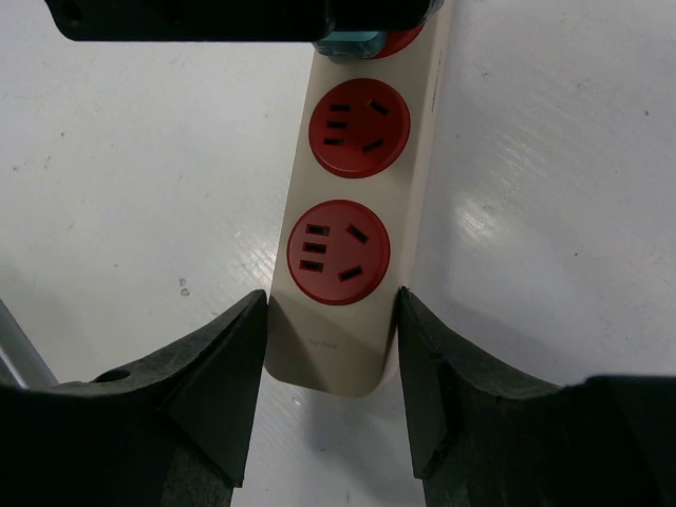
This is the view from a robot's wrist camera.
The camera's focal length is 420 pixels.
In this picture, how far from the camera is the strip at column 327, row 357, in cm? 14.3
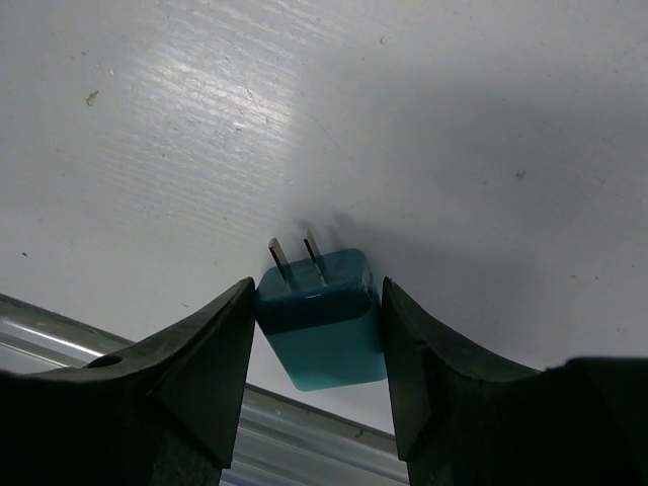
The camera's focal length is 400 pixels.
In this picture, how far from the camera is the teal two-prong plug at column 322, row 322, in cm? 13.5
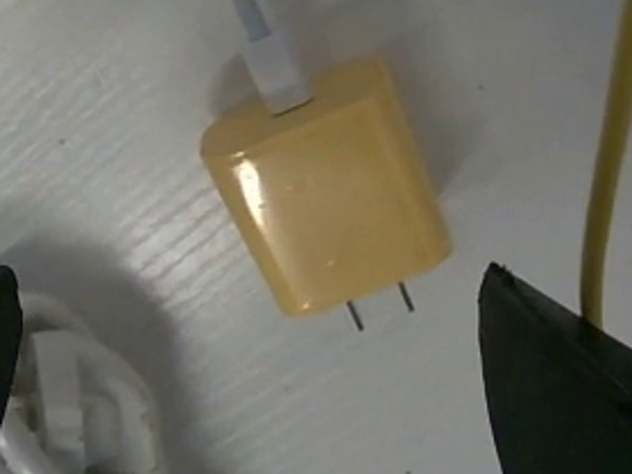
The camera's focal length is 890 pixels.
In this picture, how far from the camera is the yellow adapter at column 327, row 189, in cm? 18.3
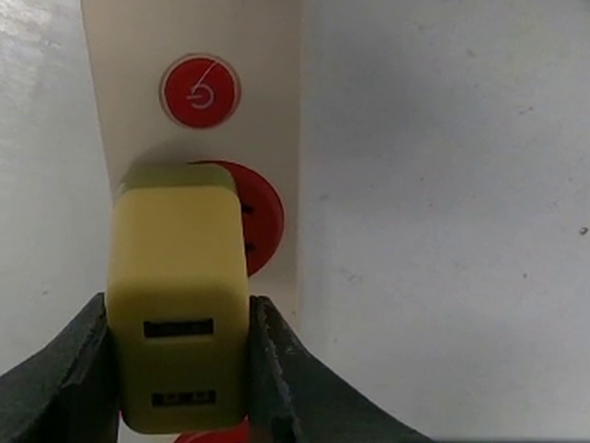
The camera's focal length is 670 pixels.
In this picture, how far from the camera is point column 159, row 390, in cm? 13.1
